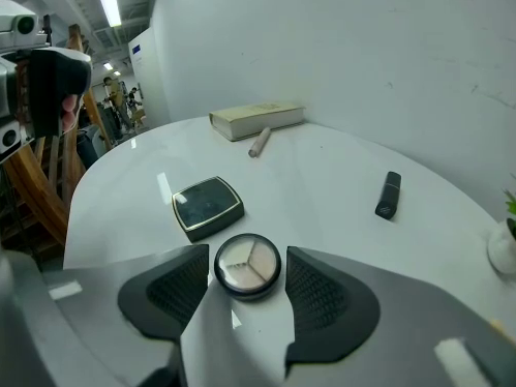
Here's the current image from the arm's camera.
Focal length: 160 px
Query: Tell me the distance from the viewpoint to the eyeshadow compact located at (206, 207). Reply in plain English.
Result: Measured from the camera, the eyeshadow compact located at (206, 207) is 15.4 cm away.
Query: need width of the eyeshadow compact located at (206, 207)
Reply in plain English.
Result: The real-world width of the eyeshadow compact located at (206, 207) is close to 6.7 cm.
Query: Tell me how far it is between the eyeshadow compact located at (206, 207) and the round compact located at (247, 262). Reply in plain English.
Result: The distance of the eyeshadow compact located at (206, 207) from the round compact located at (247, 262) is about 7.0 cm.
